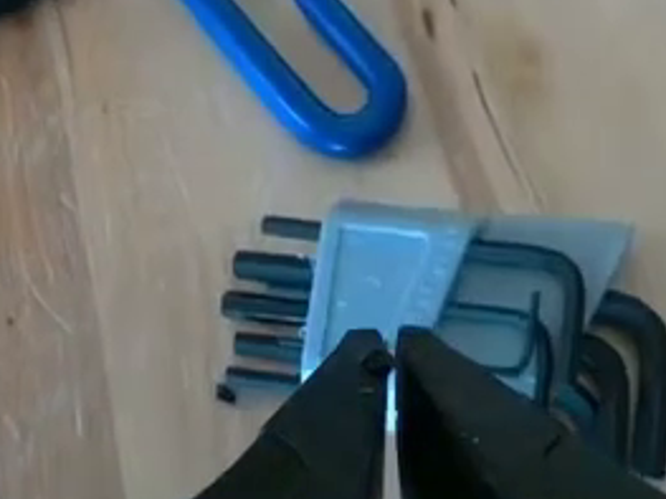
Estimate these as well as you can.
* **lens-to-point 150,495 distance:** 16 cm
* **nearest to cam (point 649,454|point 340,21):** point 649,454
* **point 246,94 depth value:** 19 cm
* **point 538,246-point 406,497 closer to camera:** point 406,497
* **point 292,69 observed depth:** 19 cm
